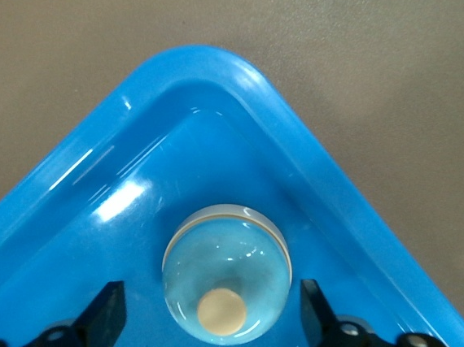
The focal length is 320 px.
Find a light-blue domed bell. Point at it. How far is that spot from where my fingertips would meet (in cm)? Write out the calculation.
Where the fingertips would meet: pixel (212, 287), depth ≈ 16.4 cm
Light-blue domed bell: pixel (227, 273), depth ≈ 12.9 cm
Ahead = object depth − fingertip depth = 12.9 − 16.4 = -3.5 cm
Right of the fingertips ≈ 0.9 cm
Down from the fingertips ≈ -1.8 cm
Distance = √(ahead² + right² + down²) = √((-3.5)² + 0.9² + (-1.8)²) = 4.0 cm
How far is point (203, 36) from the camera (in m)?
0.148
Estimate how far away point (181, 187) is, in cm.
15.7
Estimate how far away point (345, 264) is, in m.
0.160
